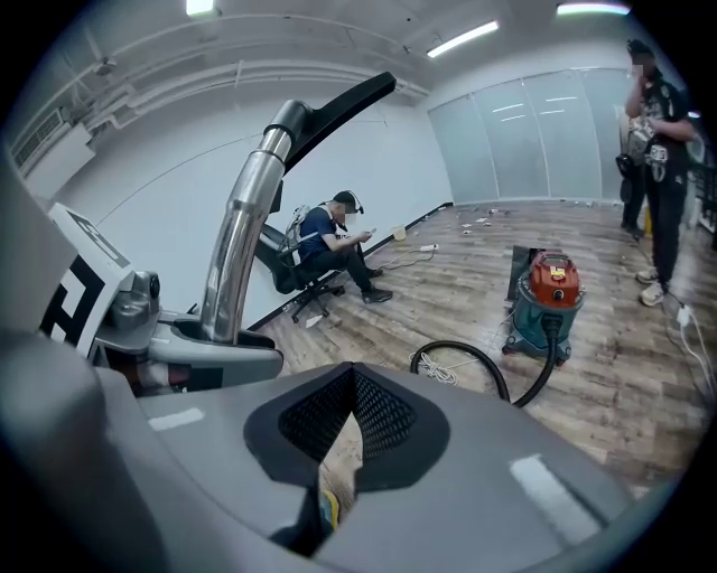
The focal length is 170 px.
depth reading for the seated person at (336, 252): 1.4 meters
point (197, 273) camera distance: 1.4 meters
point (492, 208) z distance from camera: 2.5 meters
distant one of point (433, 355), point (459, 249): point (459, 249)
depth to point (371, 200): 2.6 meters
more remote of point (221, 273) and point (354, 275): point (354, 275)
